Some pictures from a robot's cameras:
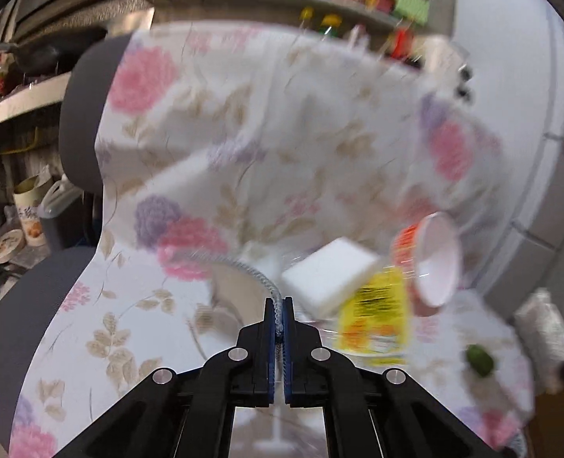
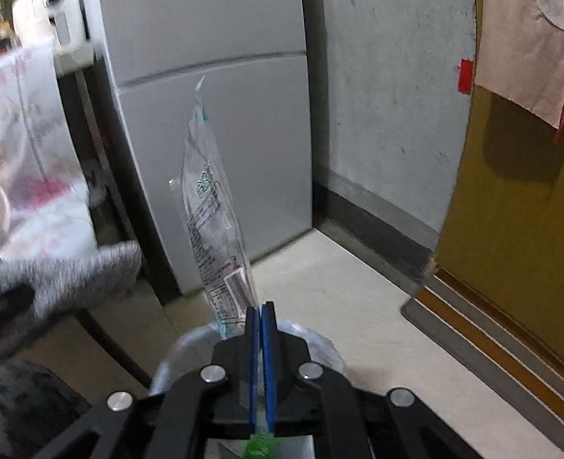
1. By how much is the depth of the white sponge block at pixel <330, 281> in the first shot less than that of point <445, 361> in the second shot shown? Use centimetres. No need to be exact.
35
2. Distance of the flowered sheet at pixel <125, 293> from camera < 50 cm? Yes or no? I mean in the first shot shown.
yes
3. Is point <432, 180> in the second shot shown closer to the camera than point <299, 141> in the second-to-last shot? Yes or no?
no
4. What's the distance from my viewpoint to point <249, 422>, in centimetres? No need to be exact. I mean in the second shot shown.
6
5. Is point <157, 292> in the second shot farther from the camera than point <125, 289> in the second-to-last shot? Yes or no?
yes
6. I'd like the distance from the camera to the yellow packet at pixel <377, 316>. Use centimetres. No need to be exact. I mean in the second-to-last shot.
24
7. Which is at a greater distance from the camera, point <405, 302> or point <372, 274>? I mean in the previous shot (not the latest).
point <372, 274>
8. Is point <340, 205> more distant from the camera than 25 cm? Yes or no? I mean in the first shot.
yes
